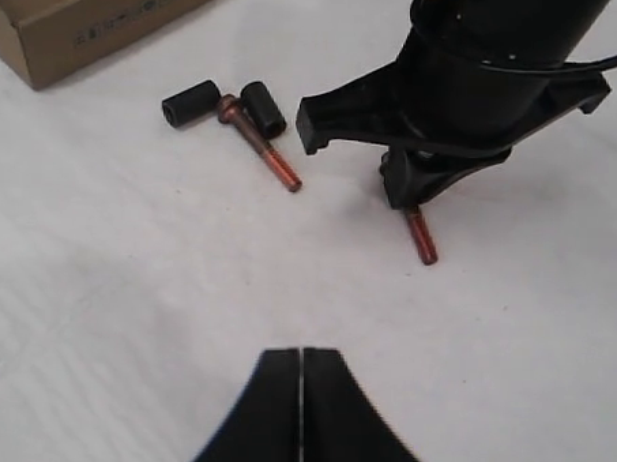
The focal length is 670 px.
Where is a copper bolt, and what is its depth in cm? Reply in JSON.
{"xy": [230, 113], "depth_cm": 40.6}
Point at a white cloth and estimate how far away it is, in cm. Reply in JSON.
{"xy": [82, 270], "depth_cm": 35.5}
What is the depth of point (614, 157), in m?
0.447
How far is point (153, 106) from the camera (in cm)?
41.5
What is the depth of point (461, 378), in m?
0.352
